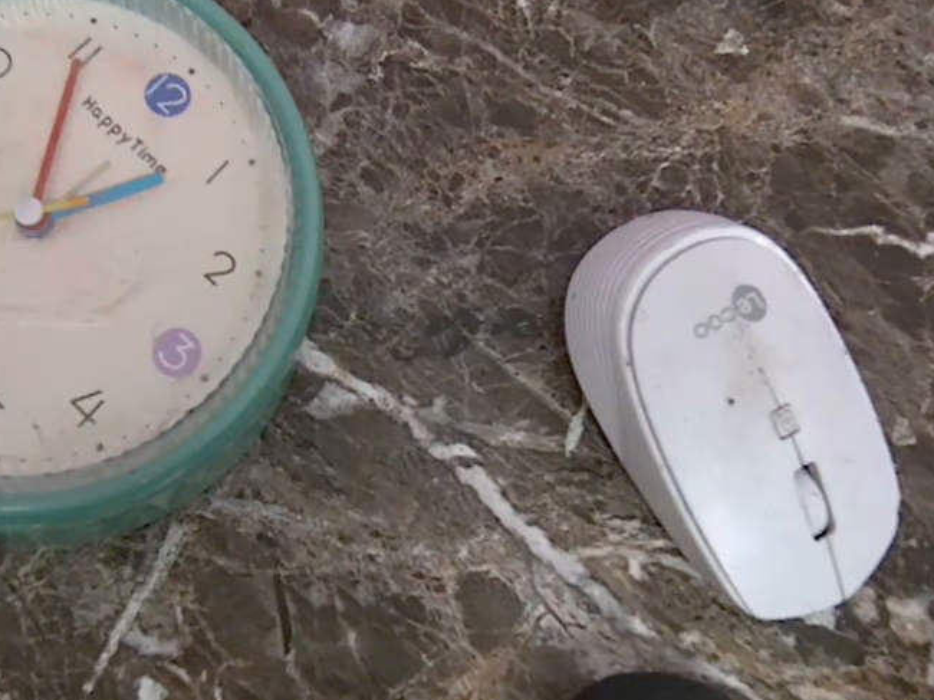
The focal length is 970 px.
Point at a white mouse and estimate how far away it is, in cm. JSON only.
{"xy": [710, 354], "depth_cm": 22.1}
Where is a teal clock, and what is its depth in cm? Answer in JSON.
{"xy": [10, 282], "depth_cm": 20.5}
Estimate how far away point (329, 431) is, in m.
0.236
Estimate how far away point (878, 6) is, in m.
0.292
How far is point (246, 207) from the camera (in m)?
0.216
